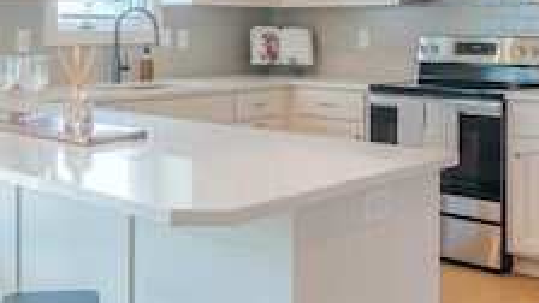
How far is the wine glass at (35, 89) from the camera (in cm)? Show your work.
Opposite edges: (34, 54), (34, 115)
Real size ≈ 20.4 cm
Size in the image = 115 − 54 = 61 px
Focal length ≈ 790 px
Distance = focal length × real size / size in the image = 790 × 20.4 / 61 = 264.2 cm
